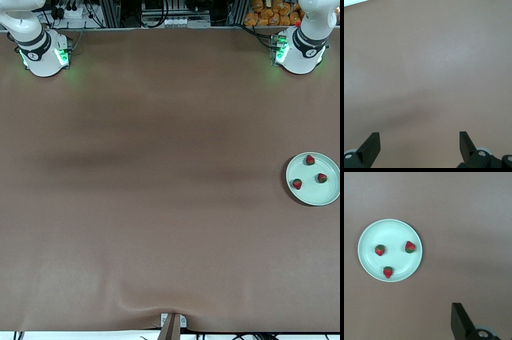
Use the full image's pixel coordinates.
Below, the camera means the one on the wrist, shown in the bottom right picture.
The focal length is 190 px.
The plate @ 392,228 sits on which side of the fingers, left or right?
Should be left.

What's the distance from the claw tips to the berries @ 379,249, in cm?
41.1 centimetres away.

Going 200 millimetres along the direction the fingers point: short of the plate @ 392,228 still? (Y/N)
Y

